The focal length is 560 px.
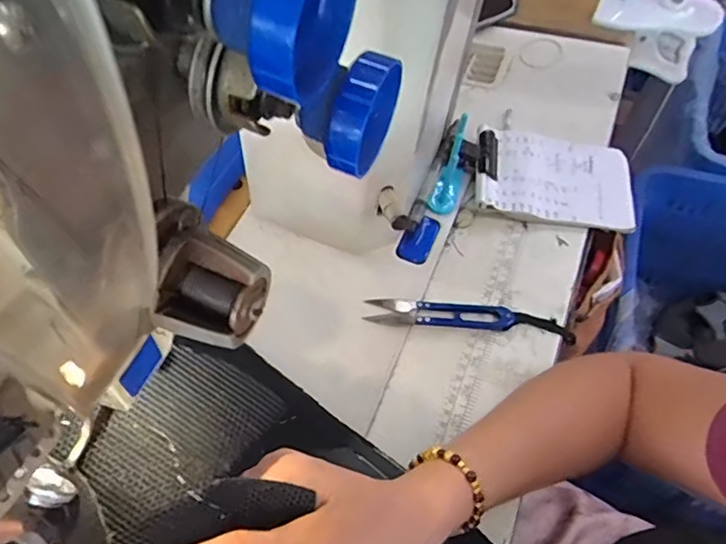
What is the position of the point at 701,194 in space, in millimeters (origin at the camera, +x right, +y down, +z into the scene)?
(517, -118, 852)

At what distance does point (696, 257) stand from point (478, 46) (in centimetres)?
53.6

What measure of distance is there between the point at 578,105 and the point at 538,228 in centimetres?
23.0

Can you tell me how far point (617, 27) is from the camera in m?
0.753

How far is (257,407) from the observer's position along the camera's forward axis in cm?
22.8

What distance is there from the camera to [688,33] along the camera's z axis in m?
0.762

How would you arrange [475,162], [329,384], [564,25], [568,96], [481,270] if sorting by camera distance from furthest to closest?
[564,25]
[568,96]
[475,162]
[481,270]
[329,384]

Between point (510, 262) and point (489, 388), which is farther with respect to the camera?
point (510, 262)

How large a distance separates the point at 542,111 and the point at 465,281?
11.41 inches

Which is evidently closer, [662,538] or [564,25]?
[662,538]

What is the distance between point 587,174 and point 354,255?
24.8 cm

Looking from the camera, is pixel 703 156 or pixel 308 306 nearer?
pixel 308 306

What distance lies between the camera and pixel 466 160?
55.2 cm

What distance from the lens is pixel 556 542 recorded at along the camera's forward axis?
1.753ft

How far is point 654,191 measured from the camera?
2.812ft

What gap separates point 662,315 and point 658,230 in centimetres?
18.8

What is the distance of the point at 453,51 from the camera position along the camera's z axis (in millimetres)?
454

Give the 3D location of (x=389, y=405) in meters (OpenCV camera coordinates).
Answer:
(0.020, 0.102, 0.424)

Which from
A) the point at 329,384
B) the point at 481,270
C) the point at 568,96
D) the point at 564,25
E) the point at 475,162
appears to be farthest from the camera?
the point at 564,25

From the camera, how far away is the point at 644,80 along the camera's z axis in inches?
31.93

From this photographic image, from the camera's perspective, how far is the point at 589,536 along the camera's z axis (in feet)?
1.752

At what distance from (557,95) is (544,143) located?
135 mm

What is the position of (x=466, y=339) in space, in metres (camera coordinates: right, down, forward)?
(0.084, 0.055, 0.453)
